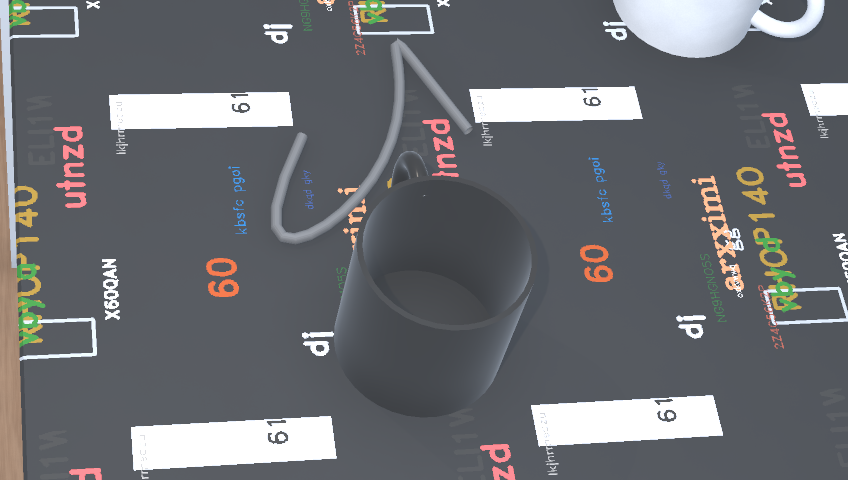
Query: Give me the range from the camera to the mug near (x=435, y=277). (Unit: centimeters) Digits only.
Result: 100.4
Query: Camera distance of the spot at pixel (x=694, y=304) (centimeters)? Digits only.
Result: 102.7
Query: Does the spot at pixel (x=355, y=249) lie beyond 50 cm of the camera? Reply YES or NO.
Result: YES
